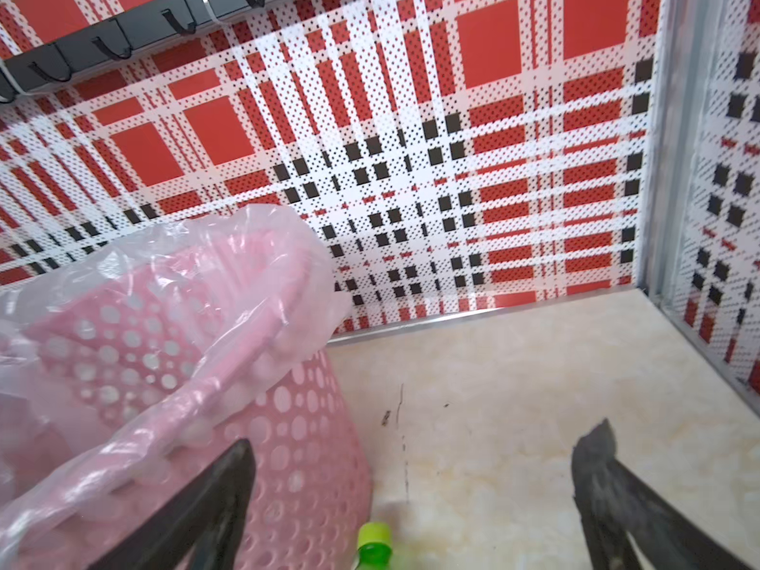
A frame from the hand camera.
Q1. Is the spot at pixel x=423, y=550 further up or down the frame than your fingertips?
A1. Down

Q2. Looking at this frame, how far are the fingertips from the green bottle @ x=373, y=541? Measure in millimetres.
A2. About 226 mm

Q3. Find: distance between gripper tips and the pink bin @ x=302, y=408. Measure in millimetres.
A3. About 143 mm

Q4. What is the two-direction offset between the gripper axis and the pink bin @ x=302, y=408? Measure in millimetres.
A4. Left: 71 mm, then down: 82 mm

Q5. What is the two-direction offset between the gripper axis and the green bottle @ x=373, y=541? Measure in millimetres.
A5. Left: 29 mm, then down: 209 mm

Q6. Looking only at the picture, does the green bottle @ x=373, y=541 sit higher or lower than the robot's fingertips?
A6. Lower

